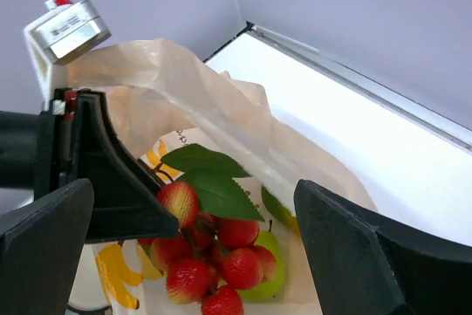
Which direction should the gripper move sideways to give the green mango-like fruit at (266, 290) a wide berth? -> left
Hey, if someone wanted to slide the bag at (152, 76) so it lines up with the gripper, would they push it right or left in the photo? -> right
To bring the green mango-like fruit at (266, 290) over to the bag at (152, 76), does the robot need to move it down or up in the image? -> up
If the camera-carrying gripper advances 0.08 m, do the fingertips stop short of the point even with the green mango-like fruit at (266, 290)? -> no
Would getting the bag at (152, 76) to the green mango-like fruit at (266, 290) involve moving it closer to the camera or farther from the camera? -> farther
